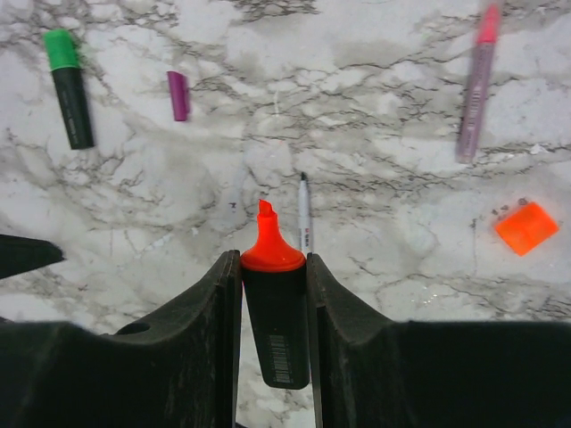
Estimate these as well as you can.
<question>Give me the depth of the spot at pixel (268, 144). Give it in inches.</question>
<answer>11.6 inches</answer>
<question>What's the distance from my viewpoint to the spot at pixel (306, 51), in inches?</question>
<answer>10.8 inches</answer>
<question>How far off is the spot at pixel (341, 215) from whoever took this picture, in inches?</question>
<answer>11.3 inches</answer>
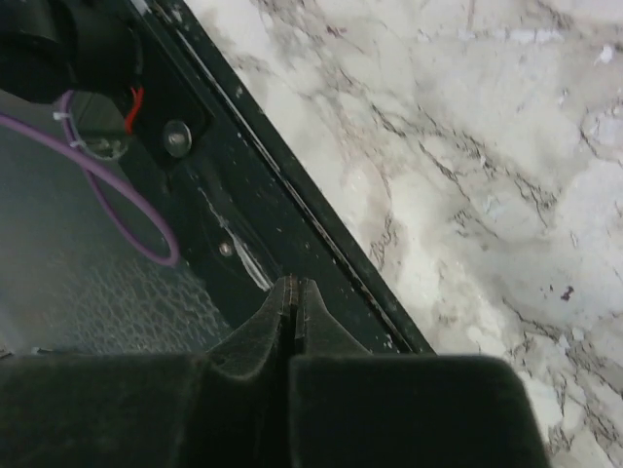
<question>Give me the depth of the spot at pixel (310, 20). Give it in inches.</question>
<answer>10.1 inches</answer>
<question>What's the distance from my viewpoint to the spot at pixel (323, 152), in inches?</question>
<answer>10.8 inches</answer>
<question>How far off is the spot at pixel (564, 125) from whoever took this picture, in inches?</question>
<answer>8.3 inches</answer>
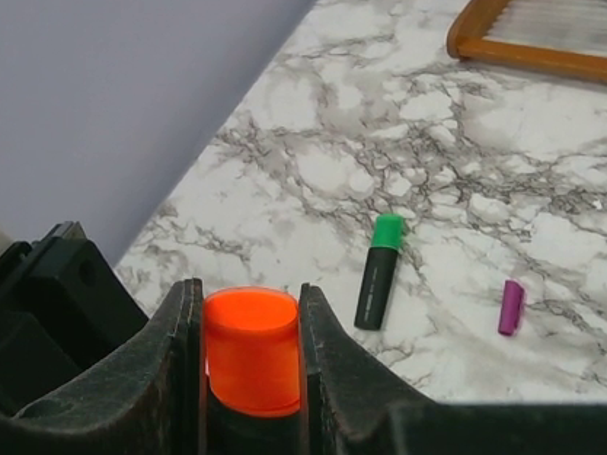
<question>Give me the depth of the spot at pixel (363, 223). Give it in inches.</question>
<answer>21.9 inches</answer>
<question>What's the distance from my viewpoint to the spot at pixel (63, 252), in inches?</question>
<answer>6.9 inches</answer>
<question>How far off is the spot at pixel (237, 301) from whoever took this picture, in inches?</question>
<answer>5.7 inches</answer>
